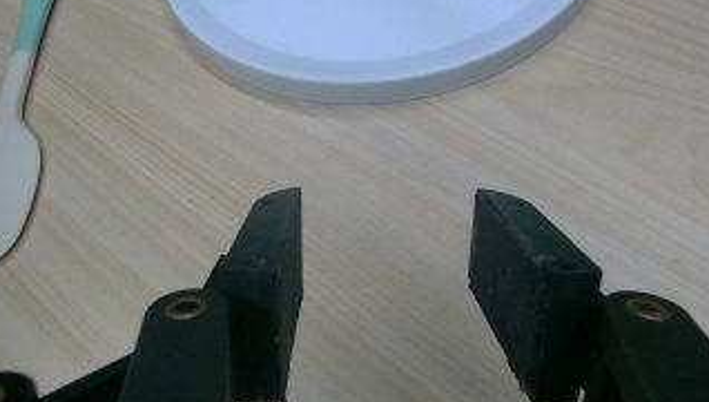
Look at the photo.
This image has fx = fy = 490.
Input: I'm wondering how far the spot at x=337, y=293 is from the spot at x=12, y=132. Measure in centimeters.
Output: 15.6
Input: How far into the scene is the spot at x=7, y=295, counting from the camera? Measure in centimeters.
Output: 17.0
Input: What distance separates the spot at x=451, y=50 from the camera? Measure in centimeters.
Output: 18.2
